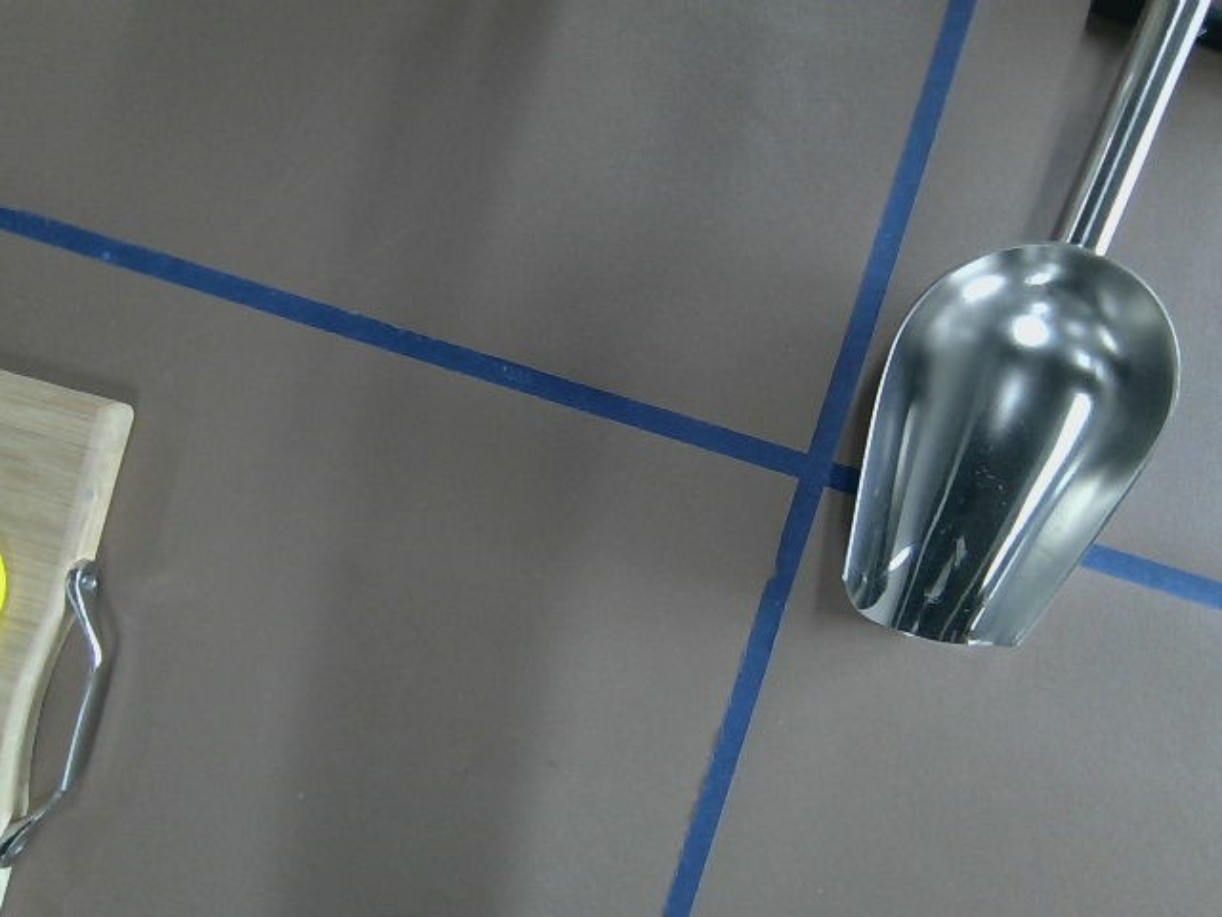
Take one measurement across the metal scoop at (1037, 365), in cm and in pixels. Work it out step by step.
Real size ~ 19.9 cm
Edges: (905, 631), (1156, 129)
Size in the image = sqrt((1156 - 905)**2 + (631 - 129)**2) = 561 px
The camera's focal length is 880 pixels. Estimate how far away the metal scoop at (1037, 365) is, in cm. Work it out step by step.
Distance = focal length * real size / size in the image = 880 * 19.9 / 561 = 31.2 cm
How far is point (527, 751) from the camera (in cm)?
34.3
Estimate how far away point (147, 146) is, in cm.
34.5
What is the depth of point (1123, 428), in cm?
30.3
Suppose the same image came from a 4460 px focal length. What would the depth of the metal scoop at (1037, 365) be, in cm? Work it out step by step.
Distance = focal length * real size / size in the image = 4460 * 19.9 / 561 = 158.2 cm
